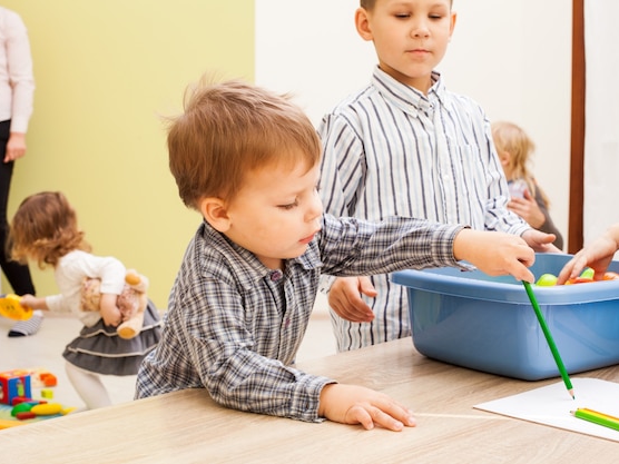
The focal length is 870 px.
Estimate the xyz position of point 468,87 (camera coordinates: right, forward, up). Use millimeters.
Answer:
(648, 3554, 591)

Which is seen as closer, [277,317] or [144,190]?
[277,317]

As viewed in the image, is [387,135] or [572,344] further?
[387,135]

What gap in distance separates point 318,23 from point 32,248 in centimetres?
162

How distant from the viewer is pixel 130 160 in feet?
12.8

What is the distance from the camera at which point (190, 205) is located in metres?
0.97

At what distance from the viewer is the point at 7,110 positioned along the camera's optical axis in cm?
373

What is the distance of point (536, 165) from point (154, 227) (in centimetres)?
166

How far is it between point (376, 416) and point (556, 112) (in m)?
2.89

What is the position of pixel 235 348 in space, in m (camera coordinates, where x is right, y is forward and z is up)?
(-0.07, 0.87, -0.12)

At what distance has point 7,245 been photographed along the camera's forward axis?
3.42 meters

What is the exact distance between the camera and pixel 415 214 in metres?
1.40

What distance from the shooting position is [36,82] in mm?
4001

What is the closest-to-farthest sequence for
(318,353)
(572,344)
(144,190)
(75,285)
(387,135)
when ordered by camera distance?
1. (572,344)
2. (387,135)
3. (75,285)
4. (318,353)
5. (144,190)

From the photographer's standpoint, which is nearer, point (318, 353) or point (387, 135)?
point (387, 135)

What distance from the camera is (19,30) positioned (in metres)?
3.74

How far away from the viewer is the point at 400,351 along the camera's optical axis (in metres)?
1.10

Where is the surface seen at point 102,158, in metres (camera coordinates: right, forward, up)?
(-0.93, 3.93, 0.33)

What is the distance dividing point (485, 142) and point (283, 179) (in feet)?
2.32

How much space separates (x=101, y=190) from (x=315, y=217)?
3174 mm

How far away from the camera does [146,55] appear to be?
3.85 metres

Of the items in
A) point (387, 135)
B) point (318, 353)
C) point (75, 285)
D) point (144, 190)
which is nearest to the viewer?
point (387, 135)

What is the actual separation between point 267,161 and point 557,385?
1.28 feet
